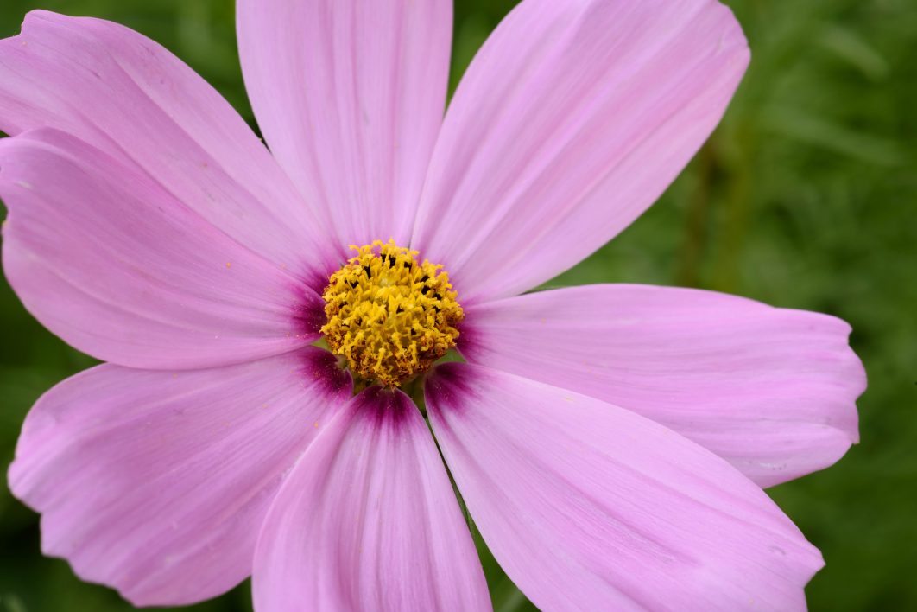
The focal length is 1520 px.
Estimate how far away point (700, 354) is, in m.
0.130
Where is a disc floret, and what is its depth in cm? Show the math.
Position in the image: (389, 314)
Edges: (363, 246), (415, 376)
Span in pixels = √((415 − 363)² + (376 − 246)²) = 140 px
True span ≈ 1.2 cm
Distance = focal length × true span / span in pixels = 1520 × 1.2 / 140 = 13.0 cm
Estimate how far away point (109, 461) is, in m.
0.114
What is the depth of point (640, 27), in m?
0.129
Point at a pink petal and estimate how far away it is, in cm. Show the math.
Position in the image: (690, 367)
Edges: (470, 312), (855, 408)
Span in pixels = √((855 − 470)² + (408 − 312)²) = 397 px
True span ≈ 3.4 cm
Distance = focal length × true span / span in pixels = 1520 × 3.4 / 397 = 13.0 cm
